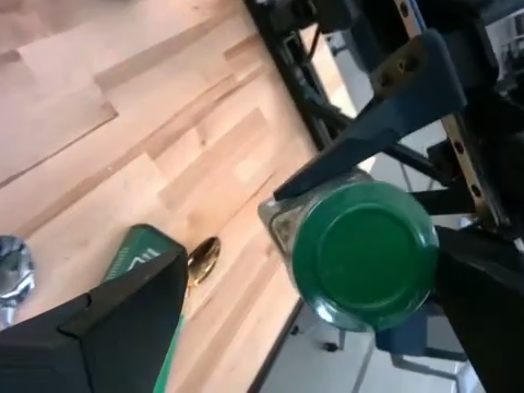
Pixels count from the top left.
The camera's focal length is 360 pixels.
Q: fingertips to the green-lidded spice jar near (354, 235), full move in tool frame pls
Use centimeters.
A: 1.1 centimetres to the right, then 1.2 centimetres up, then 0.6 centimetres back.
